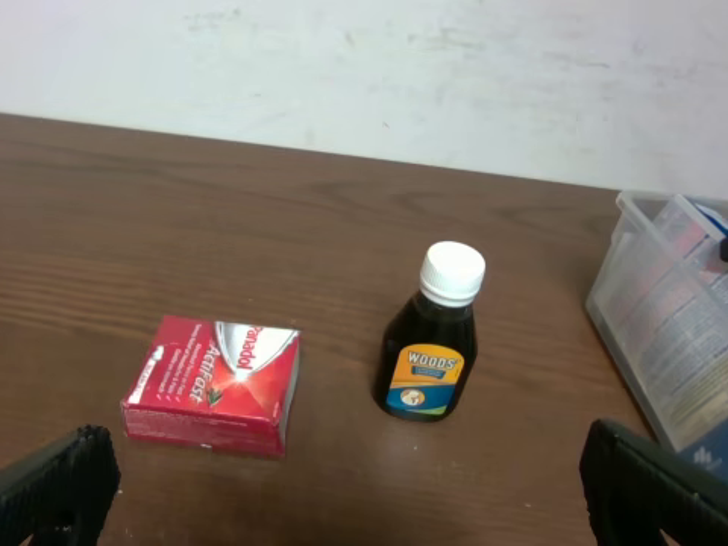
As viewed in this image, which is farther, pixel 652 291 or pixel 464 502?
pixel 652 291

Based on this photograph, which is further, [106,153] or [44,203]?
[106,153]

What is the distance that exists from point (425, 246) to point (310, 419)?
8.84 inches

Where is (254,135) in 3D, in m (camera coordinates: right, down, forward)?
(-0.135, -0.168, 0.596)

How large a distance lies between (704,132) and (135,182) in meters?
0.633

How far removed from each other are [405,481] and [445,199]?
345 millimetres

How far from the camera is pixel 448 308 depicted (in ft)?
0.824

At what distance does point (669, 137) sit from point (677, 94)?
0.049 metres

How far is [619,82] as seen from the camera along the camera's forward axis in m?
0.549

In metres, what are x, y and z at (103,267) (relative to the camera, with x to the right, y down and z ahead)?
(-0.206, -0.004, 0.377)

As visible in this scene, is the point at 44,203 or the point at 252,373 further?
the point at 44,203

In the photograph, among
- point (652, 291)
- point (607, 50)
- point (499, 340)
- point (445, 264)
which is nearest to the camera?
point (445, 264)

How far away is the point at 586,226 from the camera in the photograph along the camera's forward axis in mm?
538

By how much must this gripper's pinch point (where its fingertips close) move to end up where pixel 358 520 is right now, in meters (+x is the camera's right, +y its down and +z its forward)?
(0.003, 0.092, 0.153)

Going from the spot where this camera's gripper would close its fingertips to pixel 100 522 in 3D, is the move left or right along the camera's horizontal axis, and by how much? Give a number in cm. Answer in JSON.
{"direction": "left", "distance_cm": 4.3}

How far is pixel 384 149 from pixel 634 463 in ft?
1.813

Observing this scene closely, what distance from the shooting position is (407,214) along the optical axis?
20.08 inches

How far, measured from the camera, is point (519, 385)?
0.339m

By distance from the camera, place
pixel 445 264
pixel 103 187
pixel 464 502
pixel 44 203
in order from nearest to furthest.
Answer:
pixel 445 264, pixel 464 502, pixel 44 203, pixel 103 187

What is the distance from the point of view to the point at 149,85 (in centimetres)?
56.2

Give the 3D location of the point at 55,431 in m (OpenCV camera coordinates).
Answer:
(-0.171, 0.088, 0.262)

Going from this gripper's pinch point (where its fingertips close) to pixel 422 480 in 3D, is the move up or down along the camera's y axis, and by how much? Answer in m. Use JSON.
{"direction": "down", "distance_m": 0.080}

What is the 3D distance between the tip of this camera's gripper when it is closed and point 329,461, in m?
0.191

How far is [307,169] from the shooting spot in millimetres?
563

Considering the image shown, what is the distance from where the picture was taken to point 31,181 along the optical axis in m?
0.468

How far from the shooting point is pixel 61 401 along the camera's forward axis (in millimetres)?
277

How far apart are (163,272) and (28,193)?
18.9 centimetres
